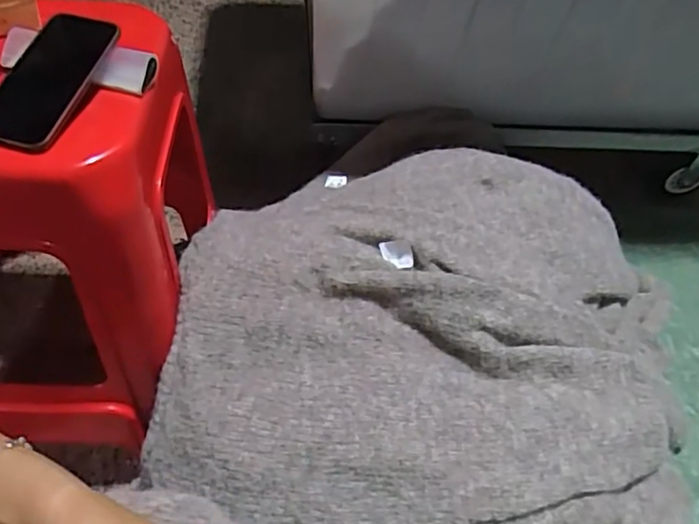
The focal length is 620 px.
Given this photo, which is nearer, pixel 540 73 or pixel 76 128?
pixel 76 128

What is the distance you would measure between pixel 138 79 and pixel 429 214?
370 mm

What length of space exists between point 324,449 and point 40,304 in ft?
1.930

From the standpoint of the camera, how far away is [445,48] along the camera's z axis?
36.87 inches

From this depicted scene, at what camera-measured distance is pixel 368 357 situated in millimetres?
664

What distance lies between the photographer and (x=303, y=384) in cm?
64.6

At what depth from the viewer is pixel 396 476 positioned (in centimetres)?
61.2

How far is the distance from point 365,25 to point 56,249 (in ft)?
1.942

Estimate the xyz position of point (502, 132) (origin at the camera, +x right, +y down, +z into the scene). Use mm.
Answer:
(266, -232, 1094)

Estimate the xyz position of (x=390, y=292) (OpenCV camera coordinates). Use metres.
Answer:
(0.042, 0.030, 0.670)

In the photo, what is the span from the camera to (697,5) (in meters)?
0.909

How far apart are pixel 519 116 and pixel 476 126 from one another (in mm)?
77

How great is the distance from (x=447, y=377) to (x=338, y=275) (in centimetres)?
15.4

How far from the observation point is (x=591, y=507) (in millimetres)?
625

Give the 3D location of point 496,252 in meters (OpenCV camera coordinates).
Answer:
(0.163, -0.013, 0.712)

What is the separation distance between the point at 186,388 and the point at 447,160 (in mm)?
463

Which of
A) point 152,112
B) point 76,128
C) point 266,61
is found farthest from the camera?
point 266,61

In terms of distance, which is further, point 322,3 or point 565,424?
point 322,3

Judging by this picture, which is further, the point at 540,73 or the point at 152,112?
the point at 540,73

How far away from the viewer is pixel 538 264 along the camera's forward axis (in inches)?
28.21

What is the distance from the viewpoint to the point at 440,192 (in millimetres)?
799

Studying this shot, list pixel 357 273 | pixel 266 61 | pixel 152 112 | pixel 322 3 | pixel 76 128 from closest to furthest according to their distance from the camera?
pixel 76 128 → pixel 152 112 → pixel 357 273 → pixel 322 3 → pixel 266 61

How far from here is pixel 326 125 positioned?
1.035 m
